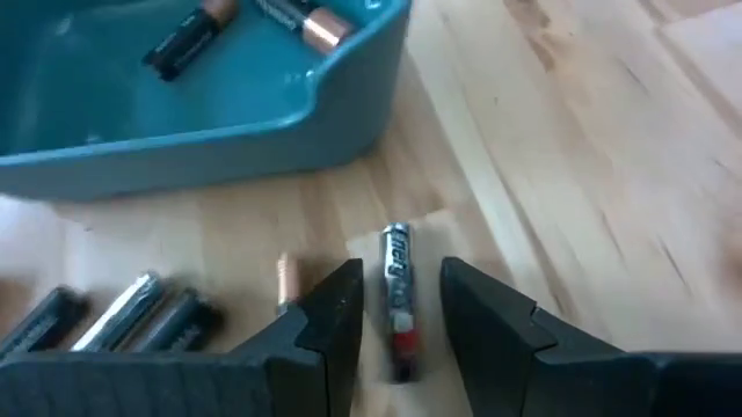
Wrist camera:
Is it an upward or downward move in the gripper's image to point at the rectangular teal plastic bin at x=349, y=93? up
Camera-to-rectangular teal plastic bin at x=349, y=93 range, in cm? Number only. 8.5
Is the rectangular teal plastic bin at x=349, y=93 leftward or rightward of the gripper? left
